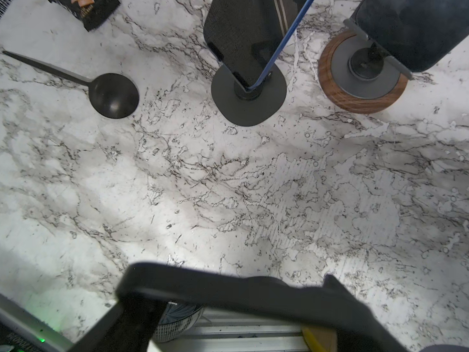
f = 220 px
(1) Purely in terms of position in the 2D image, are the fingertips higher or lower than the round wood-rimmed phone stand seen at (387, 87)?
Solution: lower
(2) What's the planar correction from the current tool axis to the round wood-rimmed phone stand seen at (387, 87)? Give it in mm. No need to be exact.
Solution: right by 155 mm; up by 55 mm
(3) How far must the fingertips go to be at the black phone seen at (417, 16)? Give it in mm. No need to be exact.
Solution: 210 mm
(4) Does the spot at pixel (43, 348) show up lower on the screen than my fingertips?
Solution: yes
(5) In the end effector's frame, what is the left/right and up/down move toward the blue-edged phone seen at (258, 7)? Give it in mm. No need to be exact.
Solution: right by 11 mm; up by 113 mm
